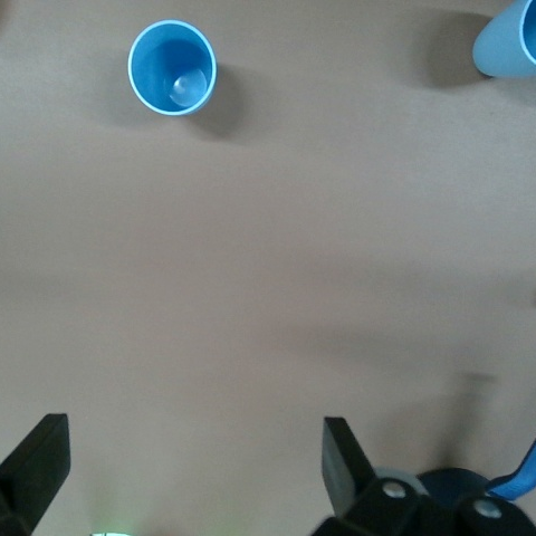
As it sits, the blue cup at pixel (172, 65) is 98 millimetres tall.
